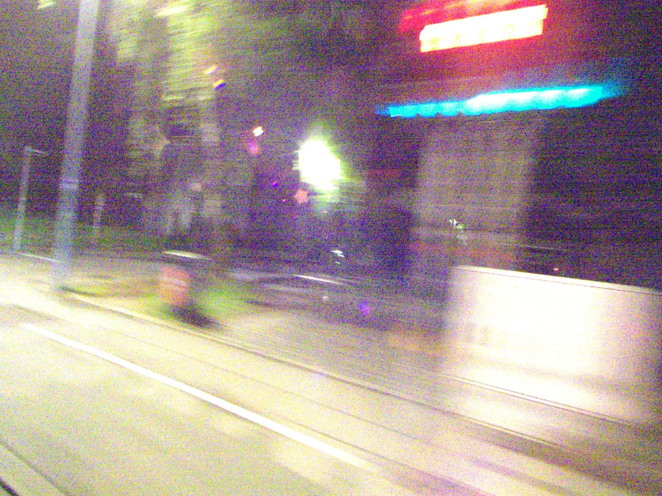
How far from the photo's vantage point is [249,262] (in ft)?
89.8

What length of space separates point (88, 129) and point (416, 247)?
774 inches

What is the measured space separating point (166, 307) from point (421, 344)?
430 centimetres

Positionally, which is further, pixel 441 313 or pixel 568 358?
pixel 441 313

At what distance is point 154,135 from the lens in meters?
11.1

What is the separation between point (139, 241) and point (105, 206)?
403 cm

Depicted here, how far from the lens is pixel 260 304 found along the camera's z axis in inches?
364

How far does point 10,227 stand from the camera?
1903 cm

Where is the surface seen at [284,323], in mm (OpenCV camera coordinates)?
(-811, 1276, 7105)

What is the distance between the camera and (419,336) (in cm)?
757

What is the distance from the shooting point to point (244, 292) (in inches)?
415

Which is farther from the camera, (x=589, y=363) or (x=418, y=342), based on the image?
(x=418, y=342)

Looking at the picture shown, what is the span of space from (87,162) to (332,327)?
75.6 ft

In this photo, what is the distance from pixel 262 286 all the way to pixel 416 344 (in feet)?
22.7

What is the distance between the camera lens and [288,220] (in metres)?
69.6

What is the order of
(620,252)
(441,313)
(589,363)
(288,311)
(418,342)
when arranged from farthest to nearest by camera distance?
(620,252) → (441,313) → (288,311) → (418,342) → (589,363)

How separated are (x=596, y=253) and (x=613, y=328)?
53.7 feet

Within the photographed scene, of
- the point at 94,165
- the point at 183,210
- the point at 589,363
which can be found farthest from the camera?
the point at 183,210

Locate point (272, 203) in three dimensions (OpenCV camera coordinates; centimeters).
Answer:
(-942, -688, 6536)

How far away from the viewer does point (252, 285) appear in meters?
12.6

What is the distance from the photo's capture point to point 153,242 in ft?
80.7

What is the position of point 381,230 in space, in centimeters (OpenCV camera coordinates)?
(221, -73, 1814)

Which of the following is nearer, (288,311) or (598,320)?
(598,320)
